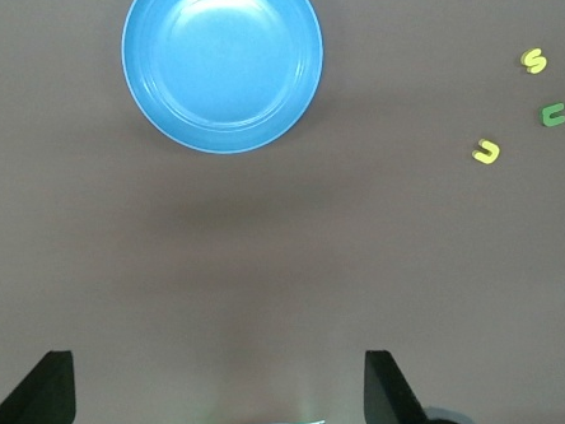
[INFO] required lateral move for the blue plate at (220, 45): Left
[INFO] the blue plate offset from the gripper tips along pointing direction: 351 mm
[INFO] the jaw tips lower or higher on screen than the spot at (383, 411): Higher
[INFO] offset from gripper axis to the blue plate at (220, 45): 22 mm left, 164 mm up
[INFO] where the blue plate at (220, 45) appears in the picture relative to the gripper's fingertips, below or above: Above
